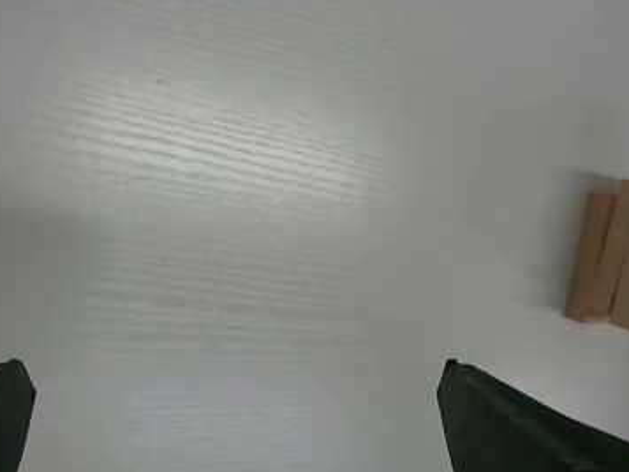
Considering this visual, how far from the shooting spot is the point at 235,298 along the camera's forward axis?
0.30m

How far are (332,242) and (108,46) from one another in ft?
0.42

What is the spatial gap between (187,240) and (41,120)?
0.07 m

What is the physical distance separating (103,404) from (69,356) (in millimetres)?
26

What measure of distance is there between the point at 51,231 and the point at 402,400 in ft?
0.66

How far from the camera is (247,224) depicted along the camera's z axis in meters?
0.30

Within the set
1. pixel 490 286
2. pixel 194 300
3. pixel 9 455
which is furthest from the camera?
pixel 490 286

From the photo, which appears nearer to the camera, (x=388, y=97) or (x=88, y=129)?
(x=88, y=129)

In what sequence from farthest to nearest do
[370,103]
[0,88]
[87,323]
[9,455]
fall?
1. [370,103]
2. [87,323]
3. [0,88]
4. [9,455]

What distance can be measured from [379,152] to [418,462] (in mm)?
173

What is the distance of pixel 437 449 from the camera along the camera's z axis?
15.04 inches

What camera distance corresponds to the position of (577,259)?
0.41 m

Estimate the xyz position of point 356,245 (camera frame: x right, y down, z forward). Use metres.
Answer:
(0.019, 0.005, 0.329)

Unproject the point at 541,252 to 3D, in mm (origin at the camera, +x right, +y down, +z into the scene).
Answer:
(125, 10, 392)

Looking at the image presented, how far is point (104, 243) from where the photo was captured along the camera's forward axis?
0.27 metres

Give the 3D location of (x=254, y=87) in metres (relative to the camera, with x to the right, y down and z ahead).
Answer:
(-0.025, -0.061, 0.290)

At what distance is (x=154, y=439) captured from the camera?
0.968 feet

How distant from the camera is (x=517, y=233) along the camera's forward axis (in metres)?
0.38

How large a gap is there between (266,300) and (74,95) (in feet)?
0.39

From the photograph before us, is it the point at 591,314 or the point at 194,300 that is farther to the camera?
the point at 591,314

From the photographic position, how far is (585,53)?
1.244ft

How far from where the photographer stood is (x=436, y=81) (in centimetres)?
33.5

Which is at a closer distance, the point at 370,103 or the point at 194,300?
the point at 194,300
